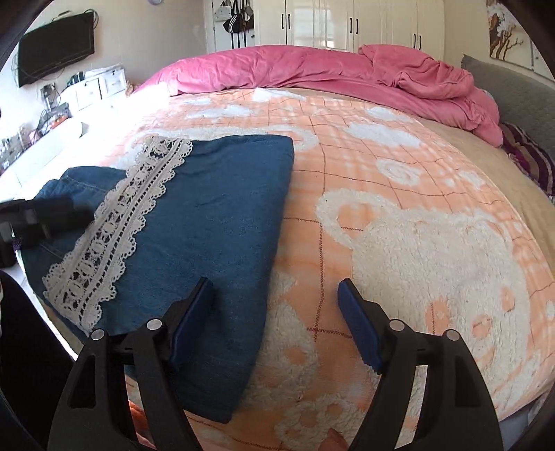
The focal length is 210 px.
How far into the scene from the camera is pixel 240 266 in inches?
4.66

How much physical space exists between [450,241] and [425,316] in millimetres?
83

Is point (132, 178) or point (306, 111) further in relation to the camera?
point (306, 111)

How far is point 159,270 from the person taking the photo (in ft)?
0.389

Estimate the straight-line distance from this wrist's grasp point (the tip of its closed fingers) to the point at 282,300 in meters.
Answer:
0.015

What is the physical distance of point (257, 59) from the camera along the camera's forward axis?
65.6 cm

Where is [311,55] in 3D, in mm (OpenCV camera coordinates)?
(142, -683, 628)

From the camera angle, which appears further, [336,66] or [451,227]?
[336,66]

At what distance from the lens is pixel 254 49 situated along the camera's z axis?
25.91 inches

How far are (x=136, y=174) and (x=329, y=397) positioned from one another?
227mm

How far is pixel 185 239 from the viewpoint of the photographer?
0.133 meters

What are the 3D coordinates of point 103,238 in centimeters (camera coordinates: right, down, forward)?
(-13.6, 0.8, 12.7)

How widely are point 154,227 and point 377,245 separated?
0.162 m

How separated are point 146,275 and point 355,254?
13.6 cm

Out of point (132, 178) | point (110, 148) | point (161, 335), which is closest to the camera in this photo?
point (161, 335)

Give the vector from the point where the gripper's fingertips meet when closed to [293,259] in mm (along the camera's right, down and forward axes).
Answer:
(10, -16, 6)

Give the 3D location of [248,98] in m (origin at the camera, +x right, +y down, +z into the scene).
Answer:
(-0.072, -0.348, 0.491)

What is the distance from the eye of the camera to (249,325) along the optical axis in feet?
0.319

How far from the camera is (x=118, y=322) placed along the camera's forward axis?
0.305ft

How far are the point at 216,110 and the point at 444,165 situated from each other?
1.560 ft

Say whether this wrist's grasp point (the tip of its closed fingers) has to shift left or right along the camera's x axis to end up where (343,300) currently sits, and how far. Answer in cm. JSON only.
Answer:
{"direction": "right", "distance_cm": 3.4}

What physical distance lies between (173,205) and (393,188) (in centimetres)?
21.1

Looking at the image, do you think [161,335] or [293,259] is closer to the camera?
[161,335]

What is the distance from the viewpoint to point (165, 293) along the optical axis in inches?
4.31

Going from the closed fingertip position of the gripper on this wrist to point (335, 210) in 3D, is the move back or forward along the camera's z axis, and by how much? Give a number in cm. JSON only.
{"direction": "forward", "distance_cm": 3.9}

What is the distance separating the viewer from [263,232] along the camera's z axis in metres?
0.133

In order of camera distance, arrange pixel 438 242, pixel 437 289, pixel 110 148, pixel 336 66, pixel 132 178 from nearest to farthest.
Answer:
pixel 437 289 < pixel 438 242 < pixel 132 178 < pixel 110 148 < pixel 336 66
